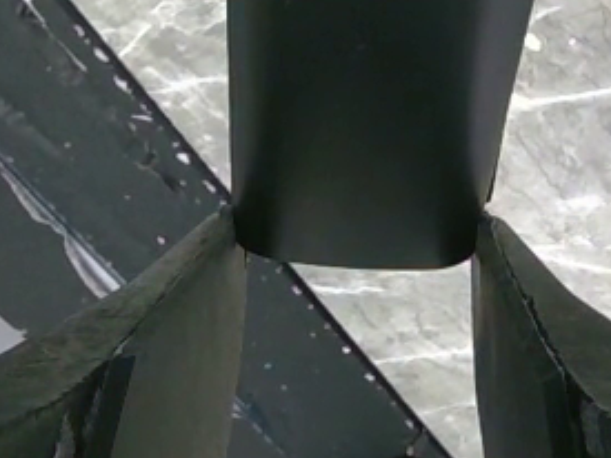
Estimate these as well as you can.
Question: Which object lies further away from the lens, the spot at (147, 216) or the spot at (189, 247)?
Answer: spot at (147, 216)

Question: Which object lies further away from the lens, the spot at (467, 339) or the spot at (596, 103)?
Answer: spot at (467, 339)

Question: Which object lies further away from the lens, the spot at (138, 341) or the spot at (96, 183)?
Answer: spot at (96, 183)

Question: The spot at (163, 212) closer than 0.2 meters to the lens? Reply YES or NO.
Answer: NO

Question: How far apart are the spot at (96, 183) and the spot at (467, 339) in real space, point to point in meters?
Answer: 0.178

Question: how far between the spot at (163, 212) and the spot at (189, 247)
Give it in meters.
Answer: 0.241

